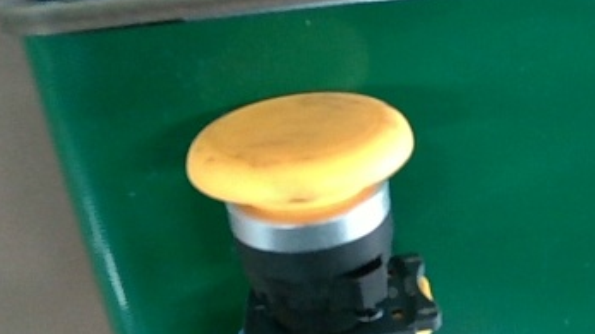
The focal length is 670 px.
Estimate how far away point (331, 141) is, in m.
0.114
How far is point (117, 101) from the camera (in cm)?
12.7
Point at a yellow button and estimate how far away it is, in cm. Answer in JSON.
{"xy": [300, 158], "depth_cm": 11.0}
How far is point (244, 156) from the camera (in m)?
0.111
